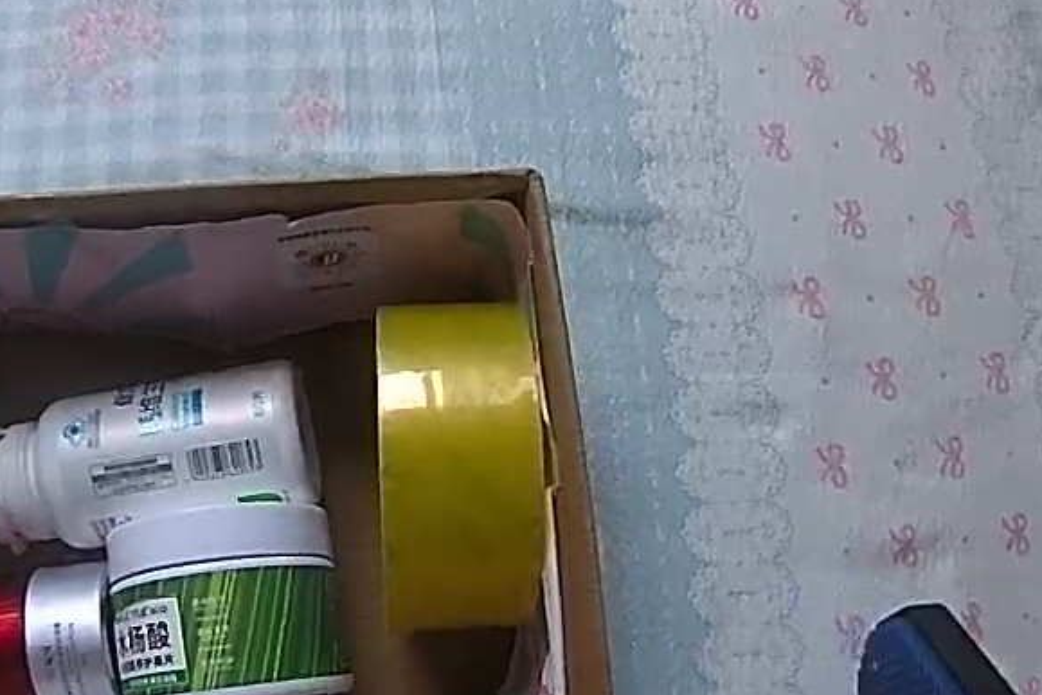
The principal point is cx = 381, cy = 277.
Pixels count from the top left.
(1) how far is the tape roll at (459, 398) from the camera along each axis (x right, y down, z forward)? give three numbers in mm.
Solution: 18, 24, 275
